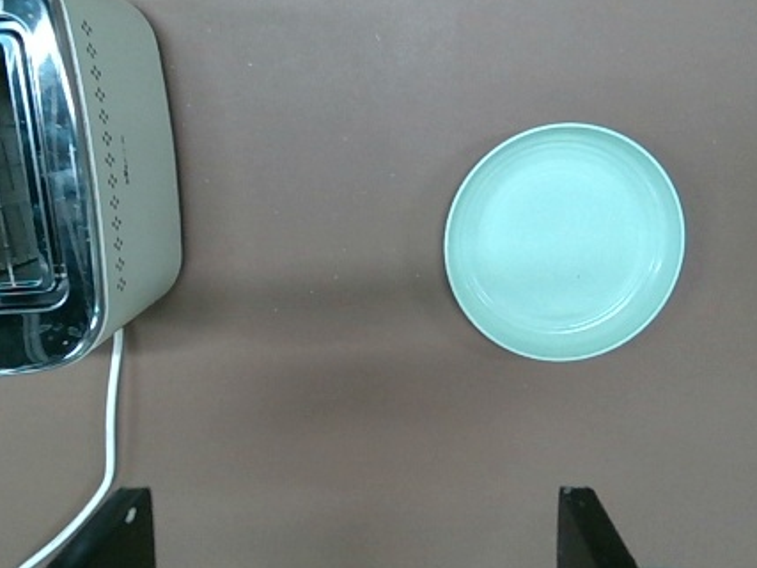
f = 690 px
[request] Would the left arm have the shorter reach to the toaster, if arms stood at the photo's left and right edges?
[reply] yes
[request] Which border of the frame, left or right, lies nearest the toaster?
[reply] left
